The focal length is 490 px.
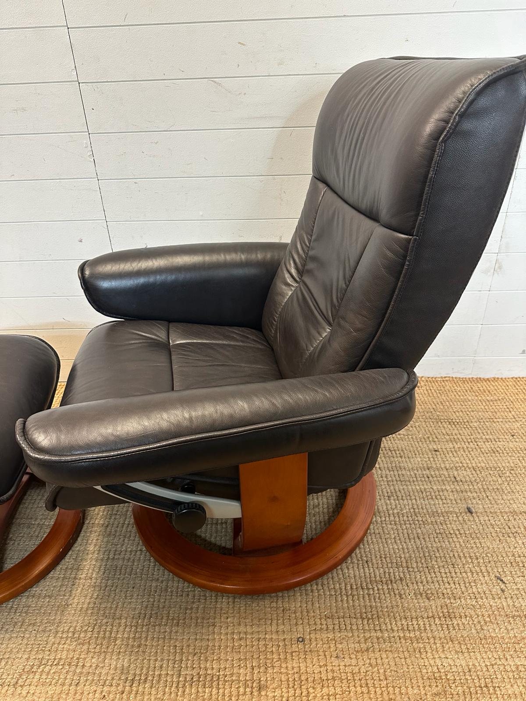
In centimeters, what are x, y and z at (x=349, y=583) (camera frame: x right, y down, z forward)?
(19, 53, 111)

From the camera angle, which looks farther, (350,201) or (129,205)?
(129,205)

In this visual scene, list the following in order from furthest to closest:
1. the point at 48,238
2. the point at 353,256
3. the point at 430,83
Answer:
the point at 48,238, the point at 353,256, the point at 430,83

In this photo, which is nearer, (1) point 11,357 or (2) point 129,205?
(1) point 11,357

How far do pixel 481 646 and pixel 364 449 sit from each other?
0.47 m

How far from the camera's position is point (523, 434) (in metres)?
1.52

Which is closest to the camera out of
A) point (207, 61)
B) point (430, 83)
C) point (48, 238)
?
point (430, 83)

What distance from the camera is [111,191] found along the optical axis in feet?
4.98

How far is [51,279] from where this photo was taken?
1.67 m

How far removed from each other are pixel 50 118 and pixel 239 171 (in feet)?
1.83

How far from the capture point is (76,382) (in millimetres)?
1091

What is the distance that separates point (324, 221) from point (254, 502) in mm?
632

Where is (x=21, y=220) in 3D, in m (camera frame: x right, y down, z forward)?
(-0.77, -0.41, 1.57)

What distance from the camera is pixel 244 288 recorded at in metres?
1.35

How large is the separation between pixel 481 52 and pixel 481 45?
16 millimetres

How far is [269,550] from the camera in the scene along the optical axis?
1.14 m

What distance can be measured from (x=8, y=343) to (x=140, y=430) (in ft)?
2.29

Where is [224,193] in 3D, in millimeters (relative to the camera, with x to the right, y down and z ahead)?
(-120, -485, 1523)

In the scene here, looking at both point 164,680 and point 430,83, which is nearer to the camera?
point 430,83

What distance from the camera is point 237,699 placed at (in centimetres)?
91

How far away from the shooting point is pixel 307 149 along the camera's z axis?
146 centimetres

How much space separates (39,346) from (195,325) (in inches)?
15.8

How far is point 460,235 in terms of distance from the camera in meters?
0.74
